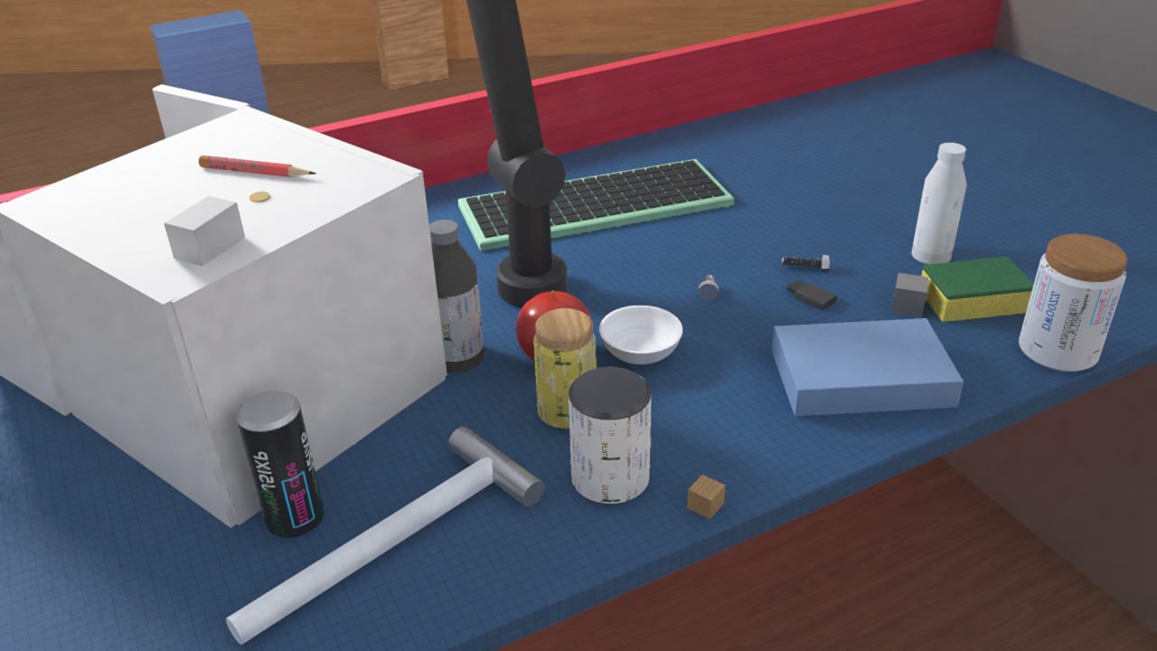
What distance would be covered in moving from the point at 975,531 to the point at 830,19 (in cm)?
113.2

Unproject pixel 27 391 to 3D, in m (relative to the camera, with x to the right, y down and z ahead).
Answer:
(-0.593, 0.071, 1.114)

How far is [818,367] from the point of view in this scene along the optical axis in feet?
3.50

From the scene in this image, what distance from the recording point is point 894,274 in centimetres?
127.3

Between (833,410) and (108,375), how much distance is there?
70.3 centimetres

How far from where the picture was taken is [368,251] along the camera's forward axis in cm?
96.1

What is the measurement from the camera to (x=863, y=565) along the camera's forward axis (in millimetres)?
2107

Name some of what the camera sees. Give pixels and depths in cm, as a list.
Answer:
- can [281, 463]: 88.0 cm
- bolt [809, 262]: 127.8 cm

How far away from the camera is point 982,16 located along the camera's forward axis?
1852mm

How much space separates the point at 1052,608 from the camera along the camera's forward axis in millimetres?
2006

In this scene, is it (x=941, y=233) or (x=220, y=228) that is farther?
(x=941, y=233)

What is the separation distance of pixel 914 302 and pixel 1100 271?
0.21 meters

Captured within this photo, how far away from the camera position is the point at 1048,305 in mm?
1074

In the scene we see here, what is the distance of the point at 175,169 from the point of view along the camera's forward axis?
1003mm

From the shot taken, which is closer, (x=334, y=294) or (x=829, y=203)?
(x=334, y=294)

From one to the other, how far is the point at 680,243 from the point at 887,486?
3.898 ft

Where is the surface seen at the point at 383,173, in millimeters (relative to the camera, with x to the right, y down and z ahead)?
(-186, -145, 986)

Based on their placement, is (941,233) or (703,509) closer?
(703,509)
